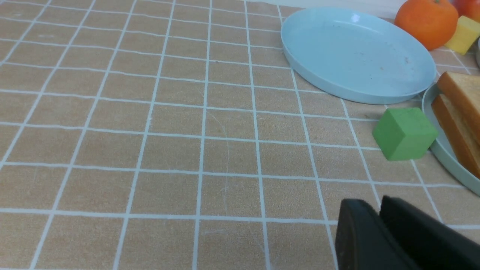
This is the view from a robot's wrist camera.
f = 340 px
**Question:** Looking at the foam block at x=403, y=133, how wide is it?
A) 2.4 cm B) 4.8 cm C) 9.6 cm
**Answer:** B) 4.8 cm

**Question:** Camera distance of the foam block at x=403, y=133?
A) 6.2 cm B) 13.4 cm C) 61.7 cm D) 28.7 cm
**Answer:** D) 28.7 cm

